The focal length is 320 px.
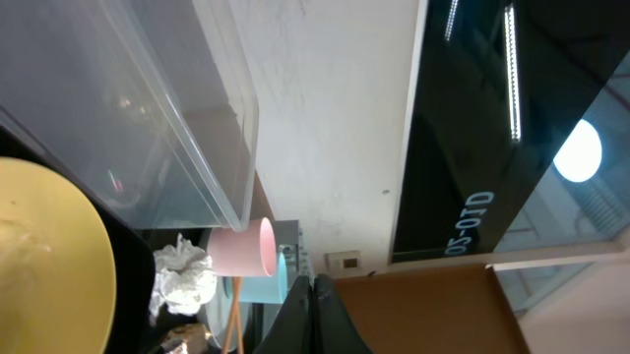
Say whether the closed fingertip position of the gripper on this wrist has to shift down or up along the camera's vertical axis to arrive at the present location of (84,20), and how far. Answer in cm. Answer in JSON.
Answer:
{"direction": "up", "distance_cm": 10.0}

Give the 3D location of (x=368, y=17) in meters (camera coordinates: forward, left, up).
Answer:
(0.533, -0.088, 0.269)

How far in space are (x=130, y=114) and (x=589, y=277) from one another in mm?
1988

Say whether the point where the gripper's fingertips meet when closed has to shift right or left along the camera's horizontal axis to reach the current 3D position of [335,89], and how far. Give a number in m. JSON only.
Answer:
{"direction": "right", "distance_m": 0.039}

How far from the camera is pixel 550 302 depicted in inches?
65.48

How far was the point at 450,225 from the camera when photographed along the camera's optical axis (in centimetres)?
110.2

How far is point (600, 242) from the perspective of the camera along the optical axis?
4.202 ft

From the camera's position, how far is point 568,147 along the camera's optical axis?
32.83 inches

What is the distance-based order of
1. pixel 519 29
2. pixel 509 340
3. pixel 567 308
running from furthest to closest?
pixel 567 308, pixel 509 340, pixel 519 29

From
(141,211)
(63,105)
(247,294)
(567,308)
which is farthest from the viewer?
(567,308)

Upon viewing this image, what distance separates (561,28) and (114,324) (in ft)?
2.561

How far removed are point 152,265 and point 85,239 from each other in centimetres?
5.6

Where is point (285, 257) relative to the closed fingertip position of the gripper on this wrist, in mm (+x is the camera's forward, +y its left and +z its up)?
(553, 60, -127)

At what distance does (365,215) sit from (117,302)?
2.728 ft

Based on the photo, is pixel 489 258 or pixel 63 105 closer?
pixel 63 105

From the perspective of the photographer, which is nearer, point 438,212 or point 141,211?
point 141,211

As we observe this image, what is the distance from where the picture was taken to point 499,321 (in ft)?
3.512

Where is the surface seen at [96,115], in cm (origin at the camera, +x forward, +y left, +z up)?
(17.6, 12.2, 3.5)

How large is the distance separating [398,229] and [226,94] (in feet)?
2.832

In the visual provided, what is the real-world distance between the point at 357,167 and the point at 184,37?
573 millimetres

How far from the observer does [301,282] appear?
85mm

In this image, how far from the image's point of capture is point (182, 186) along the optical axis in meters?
0.218

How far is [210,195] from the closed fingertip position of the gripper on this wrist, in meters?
0.150

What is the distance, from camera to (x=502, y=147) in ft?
2.661

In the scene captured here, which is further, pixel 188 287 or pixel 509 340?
pixel 509 340

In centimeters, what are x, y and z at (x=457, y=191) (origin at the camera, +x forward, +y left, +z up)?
(94.2, -41.7, -4.0)

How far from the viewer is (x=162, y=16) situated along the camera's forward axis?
0.307m
